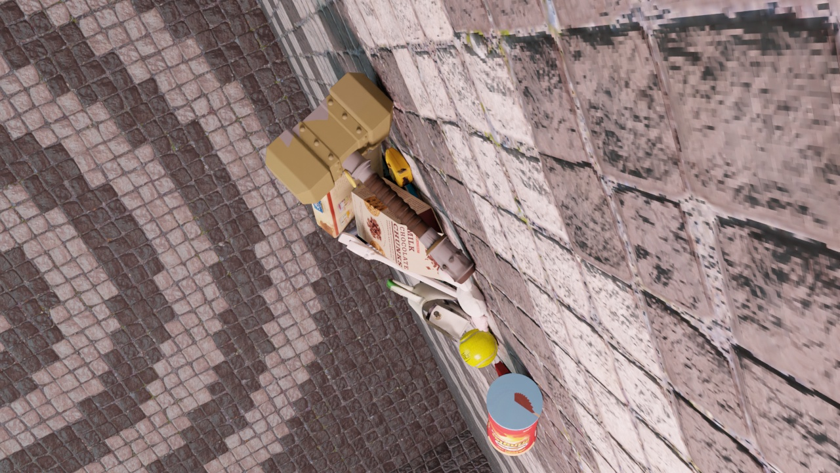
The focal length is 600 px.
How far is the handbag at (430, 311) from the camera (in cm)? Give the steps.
Endpoints: (390, 280), (470, 330)
Real span ≈ 19.0 cm
Span in the image = √((470 - 390)² + (330 - 280)²) = 94 px
Depth = focal length · real span / span in the image = 600 · 19.0 / 94 = 121.3 cm
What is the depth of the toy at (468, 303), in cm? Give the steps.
Endpoints: (456, 281), (487, 331)
Real span ≈ 9.2 cm
Span in the image = √((487 - 456)² + (331 - 281)²) = 59 px
Depth = focal length · real span / span in the image = 600 · 9.2 / 59 = 93.6 cm
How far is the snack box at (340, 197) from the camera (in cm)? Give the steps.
Endpoints: (381, 157), (316, 222)
Real span ≈ 17.5 cm
Span in the image = √((381 - 316)² + (222 - 157)²) = 92 px
Depth = focal length · real span / span in the image = 600 · 17.5 / 92 = 114.1 cm
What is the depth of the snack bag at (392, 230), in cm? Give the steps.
Endpoints: (353, 189), (447, 280)
Real span ≈ 22.0 cm
Span in the image = √((447 - 353)² + (280 - 189)²) = 131 px
Depth = focal length · real span / span in the image = 600 · 22.0 / 131 = 100.8 cm
